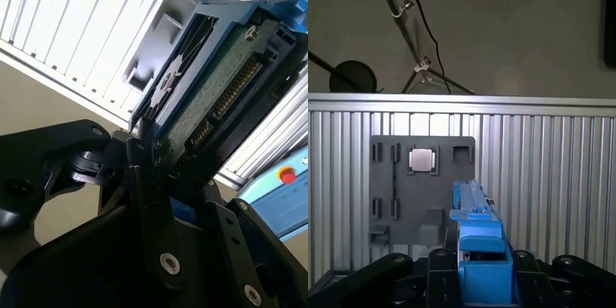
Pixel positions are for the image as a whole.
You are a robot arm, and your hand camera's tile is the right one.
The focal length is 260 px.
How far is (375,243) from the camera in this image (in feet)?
1.52

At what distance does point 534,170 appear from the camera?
1.679 feet

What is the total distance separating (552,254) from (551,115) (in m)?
0.28

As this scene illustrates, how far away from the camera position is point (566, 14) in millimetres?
1344

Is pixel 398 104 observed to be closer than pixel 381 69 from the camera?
Yes

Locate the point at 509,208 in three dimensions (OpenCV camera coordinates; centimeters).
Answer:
(9.5, 10.9, 50.8)

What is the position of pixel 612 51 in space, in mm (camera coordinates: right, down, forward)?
(750, -516, 1299)

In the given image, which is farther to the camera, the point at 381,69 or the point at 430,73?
the point at 381,69

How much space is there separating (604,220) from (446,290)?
53.0cm

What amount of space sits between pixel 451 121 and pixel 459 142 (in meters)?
0.04

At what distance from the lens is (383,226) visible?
1.575 ft

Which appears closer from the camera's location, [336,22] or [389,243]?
[389,243]

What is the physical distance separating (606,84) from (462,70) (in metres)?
0.75

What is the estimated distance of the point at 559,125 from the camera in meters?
0.52

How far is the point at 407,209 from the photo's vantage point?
49.1 centimetres

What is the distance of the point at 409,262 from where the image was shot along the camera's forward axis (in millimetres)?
108

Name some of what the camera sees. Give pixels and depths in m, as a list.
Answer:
- small square CPU chip [421, 159]: 0.480 m

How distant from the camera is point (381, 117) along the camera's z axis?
1.626ft
